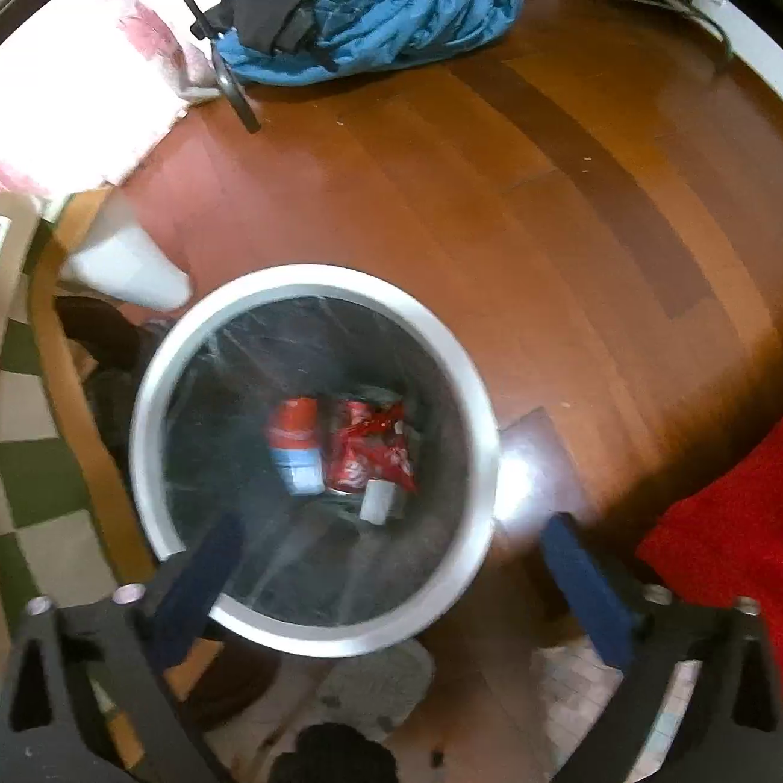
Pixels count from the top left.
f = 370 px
Input: Width of the milk carton at x=294, y=446 greater than 0.04 meters?
Output: yes
Input: Please, the length of the milk carton at x=294, y=446 (m)?
Output: 0.101 meters
Input: Say which is more distant from the camera: the crumpled red snack wrapper at x=371, y=446 or the round white-rimmed trash bin at x=458, y=362.
Output: the crumpled red snack wrapper
